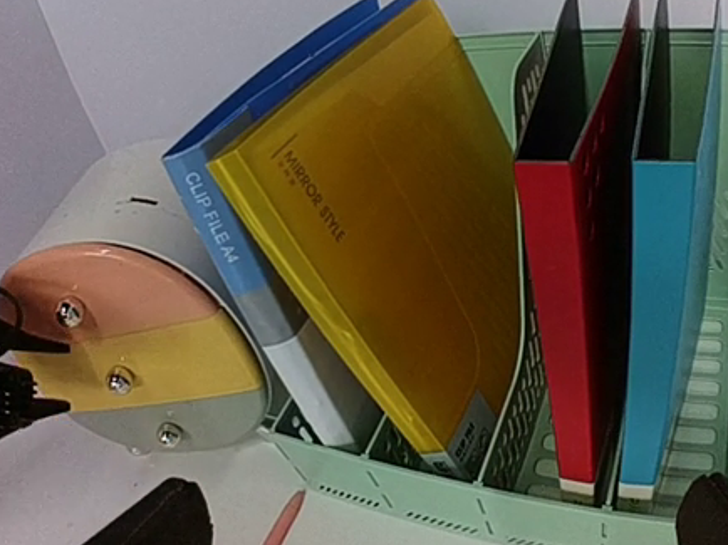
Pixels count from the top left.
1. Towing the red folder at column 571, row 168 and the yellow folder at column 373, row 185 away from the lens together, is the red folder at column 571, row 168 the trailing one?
yes
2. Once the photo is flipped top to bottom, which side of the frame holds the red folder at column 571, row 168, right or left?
right
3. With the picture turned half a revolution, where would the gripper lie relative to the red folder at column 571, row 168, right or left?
right
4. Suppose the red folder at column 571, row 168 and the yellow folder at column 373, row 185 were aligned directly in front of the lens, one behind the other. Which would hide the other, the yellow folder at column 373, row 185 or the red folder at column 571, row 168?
the red folder
